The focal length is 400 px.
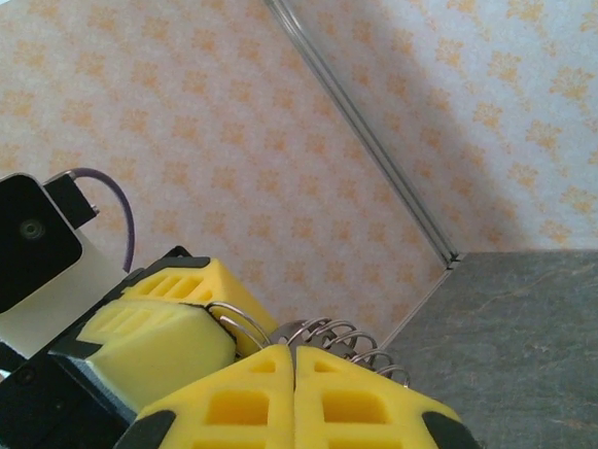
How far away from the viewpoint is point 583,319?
0.570 m

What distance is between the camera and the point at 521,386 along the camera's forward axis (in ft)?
1.786

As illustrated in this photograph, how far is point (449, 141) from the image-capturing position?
77.5cm

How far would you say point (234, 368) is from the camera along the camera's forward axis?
7.9 centimetres

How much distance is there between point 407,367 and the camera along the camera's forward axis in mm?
725

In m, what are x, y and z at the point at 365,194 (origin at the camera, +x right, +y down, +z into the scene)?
(0.154, -0.070, 0.929)

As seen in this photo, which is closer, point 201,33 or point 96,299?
point 96,299

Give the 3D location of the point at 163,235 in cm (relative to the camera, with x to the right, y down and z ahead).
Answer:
(-25.7, 2.0, 76.0)

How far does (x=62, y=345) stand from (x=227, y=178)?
2.286 ft

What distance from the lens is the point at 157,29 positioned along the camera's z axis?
30.55 inches

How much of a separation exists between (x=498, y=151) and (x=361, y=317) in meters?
0.447

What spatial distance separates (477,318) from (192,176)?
590 millimetres

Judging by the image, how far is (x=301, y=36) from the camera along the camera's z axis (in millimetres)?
866

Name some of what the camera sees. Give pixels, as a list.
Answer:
- keyring [346,336]

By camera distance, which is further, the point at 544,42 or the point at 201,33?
the point at 201,33

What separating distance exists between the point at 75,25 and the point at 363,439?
2.885 ft

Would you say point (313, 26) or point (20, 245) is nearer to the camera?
point (20, 245)

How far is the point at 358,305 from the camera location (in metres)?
0.907
